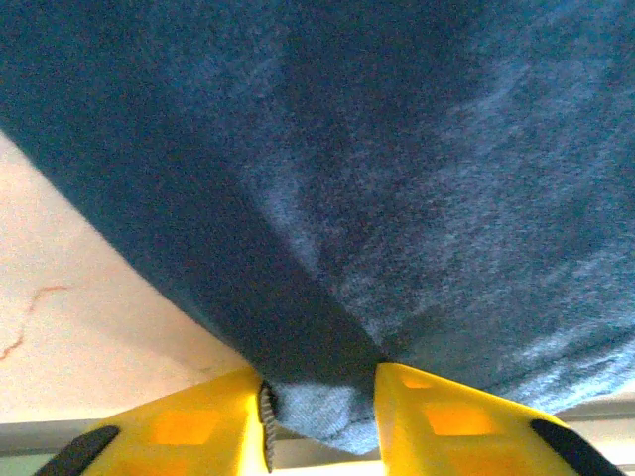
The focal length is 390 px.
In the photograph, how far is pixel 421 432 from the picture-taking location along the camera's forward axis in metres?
0.06

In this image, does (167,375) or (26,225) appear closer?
(26,225)

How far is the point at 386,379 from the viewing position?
0.08 metres

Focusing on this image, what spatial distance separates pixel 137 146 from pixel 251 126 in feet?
0.06

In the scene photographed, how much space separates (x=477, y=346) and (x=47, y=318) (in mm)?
93

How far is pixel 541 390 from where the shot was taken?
0.340 ft

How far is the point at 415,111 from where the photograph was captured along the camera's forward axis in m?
0.07

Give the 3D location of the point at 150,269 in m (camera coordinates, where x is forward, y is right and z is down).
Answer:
(0.070, -0.030, 0.006)

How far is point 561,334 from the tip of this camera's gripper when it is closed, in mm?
60

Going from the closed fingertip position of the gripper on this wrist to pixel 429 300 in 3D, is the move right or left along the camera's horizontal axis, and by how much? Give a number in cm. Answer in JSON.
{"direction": "right", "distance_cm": 2.2}

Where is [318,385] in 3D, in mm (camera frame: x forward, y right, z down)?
(92, 0, 35)

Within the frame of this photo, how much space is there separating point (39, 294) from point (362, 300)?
0.06 m

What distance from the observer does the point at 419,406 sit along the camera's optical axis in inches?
2.75

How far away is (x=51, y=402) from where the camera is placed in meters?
0.08

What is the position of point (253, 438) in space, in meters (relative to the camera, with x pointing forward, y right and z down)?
(0.070, -0.012, 0.036)

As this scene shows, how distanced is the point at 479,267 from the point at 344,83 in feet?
0.15

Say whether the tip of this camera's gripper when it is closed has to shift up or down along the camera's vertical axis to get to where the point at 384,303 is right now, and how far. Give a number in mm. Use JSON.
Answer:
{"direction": "up", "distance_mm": 21}

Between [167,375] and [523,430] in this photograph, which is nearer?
[523,430]

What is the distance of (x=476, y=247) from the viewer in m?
0.08

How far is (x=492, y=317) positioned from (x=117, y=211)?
8.2 cm

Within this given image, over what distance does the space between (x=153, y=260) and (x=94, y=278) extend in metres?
0.01

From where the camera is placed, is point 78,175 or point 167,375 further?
point 167,375

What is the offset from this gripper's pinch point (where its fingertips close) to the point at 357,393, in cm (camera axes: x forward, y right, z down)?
(0.4, 0.8, 0.4)

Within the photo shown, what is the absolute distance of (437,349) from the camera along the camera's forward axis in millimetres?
93

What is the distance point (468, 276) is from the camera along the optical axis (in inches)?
3.25
